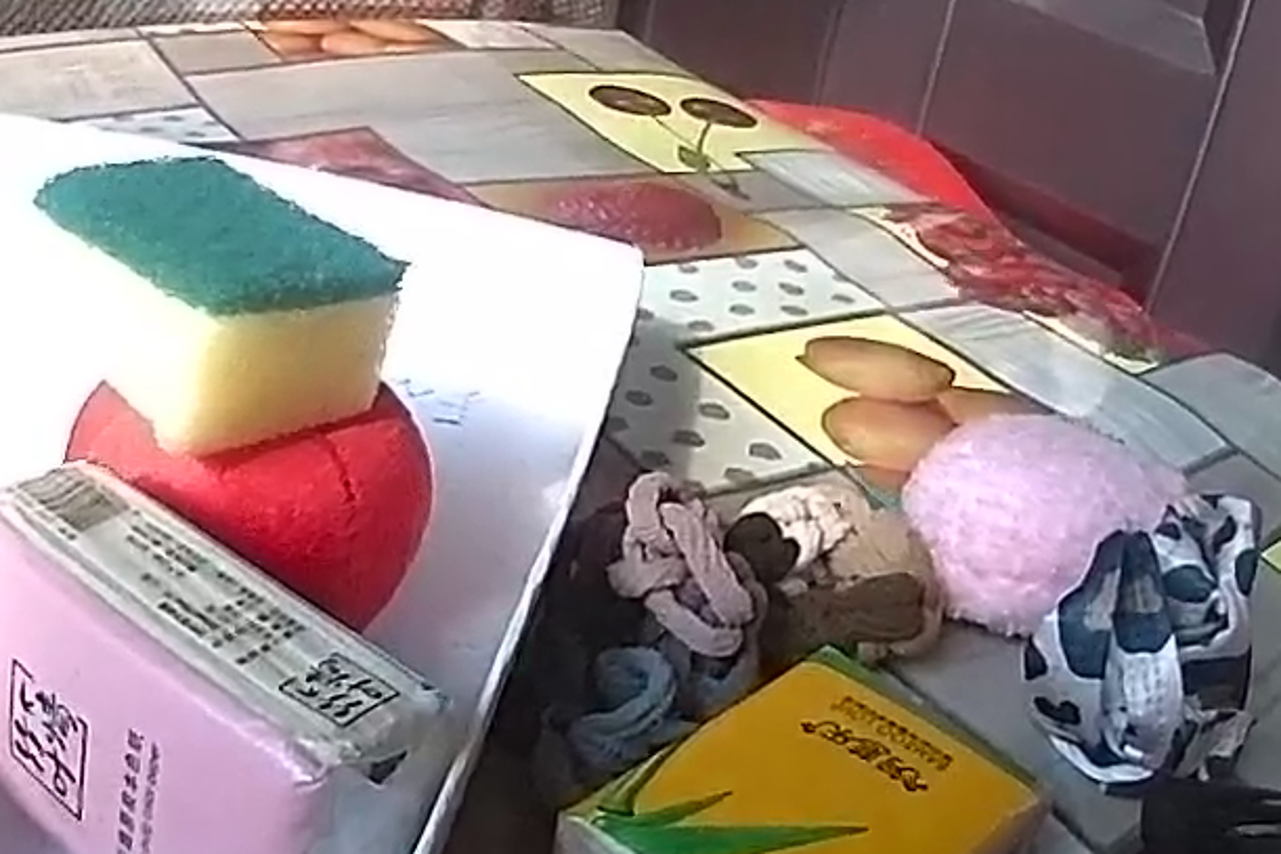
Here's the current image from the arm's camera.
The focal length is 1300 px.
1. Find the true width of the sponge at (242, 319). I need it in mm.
52 millimeters, roughly.
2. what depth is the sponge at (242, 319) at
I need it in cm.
Depth: 18 centimeters.
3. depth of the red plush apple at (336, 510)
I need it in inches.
About 8 inches from the camera.
